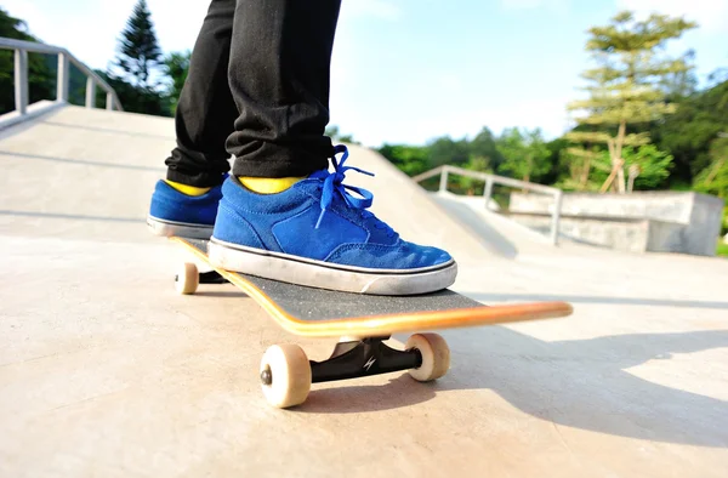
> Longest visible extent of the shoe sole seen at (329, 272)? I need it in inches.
Approximately 10.5 in.
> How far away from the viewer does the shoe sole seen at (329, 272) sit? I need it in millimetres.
Looks like 572 mm.
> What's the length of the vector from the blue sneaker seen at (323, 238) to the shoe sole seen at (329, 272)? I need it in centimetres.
Straight line: 3.8 cm.
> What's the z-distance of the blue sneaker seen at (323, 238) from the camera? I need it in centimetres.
About 57.5 cm.
